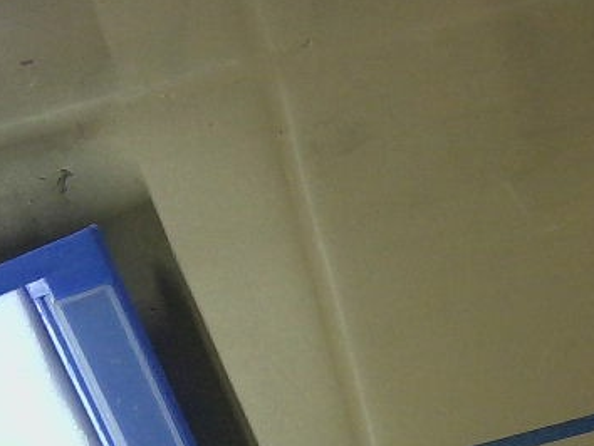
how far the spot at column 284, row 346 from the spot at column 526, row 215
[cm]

14.9

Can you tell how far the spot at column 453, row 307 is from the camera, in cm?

42.1

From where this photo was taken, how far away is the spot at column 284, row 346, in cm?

42.3

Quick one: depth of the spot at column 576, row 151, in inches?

16.2

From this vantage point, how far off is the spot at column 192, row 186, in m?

0.412

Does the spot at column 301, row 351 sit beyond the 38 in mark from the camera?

No

